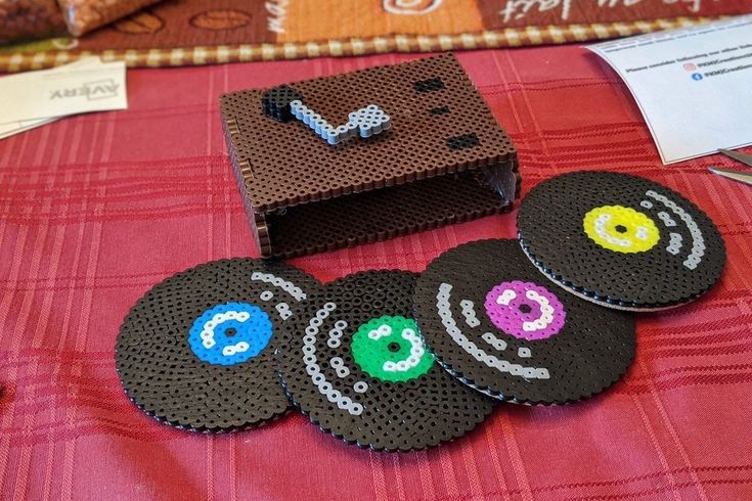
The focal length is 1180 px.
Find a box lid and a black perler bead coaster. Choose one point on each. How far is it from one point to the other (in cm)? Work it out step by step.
Box lid: at (377, 160), depth ≈ 57.1 cm
Black perler bead coaster: at (373, 367), depth ≈ 52.4 cm
Gap across the image ≈ 9.6 cm
Depth gap = 57.1 - 52.4 = 4.7 cm
Distance = √(gap across the image² + depth gap²) = √(9.6² + 4.7²) = 10.7 cm
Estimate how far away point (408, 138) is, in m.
0.583
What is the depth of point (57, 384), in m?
0.539
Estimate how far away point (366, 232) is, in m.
0.593
